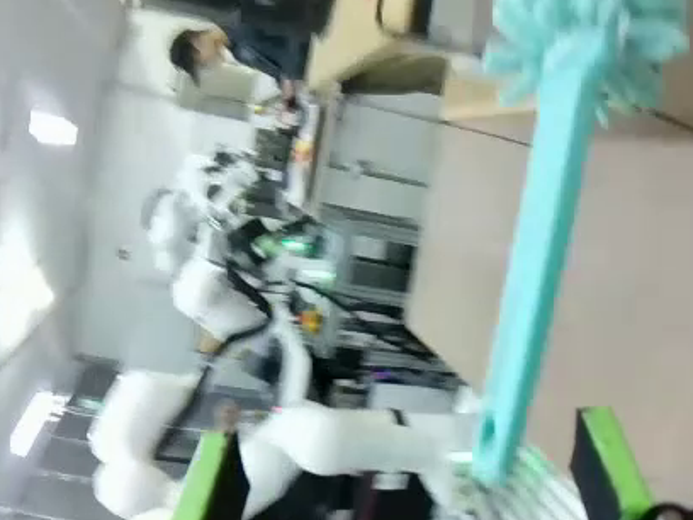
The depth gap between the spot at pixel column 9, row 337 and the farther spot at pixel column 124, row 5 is 1.70 m.
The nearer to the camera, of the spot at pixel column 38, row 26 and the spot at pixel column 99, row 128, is the spot at pixel column 38, row 26.
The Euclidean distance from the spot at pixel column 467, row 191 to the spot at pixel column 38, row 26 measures 3.51 m.
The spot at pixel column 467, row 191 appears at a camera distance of 1.04 m.
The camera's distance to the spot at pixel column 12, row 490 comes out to 3.67 m.
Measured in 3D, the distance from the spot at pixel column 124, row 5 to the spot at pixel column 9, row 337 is 3.44 m.
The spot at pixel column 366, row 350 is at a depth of 2.49 m.
